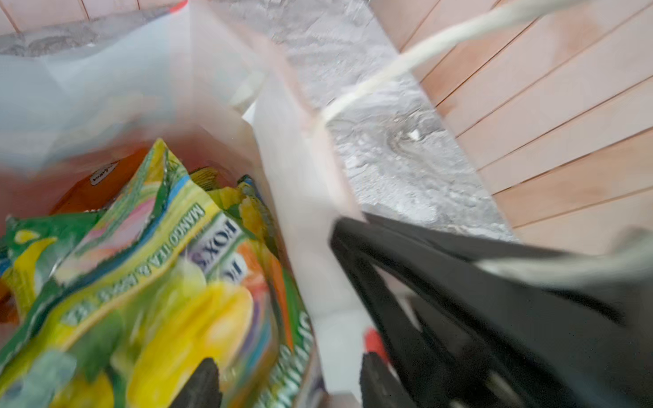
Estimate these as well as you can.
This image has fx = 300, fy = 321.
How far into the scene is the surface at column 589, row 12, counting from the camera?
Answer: 16.3 in.
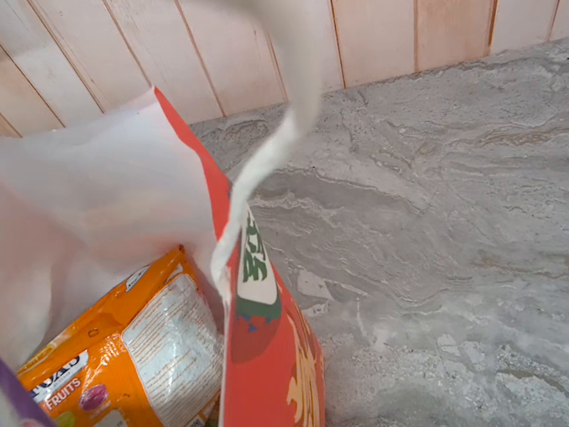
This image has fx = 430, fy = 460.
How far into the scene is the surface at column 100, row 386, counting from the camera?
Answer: 8.7 in.
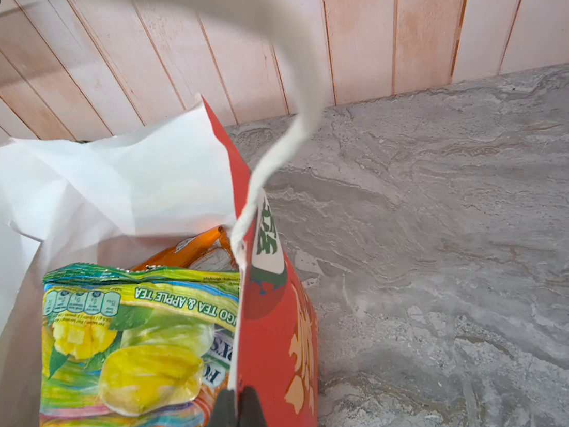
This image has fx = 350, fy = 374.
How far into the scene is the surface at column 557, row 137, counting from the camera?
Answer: 15.6 in.
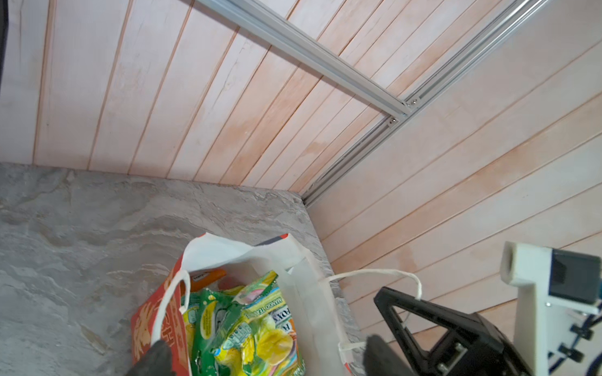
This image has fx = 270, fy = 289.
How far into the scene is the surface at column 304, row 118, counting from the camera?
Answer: 25.4 in.
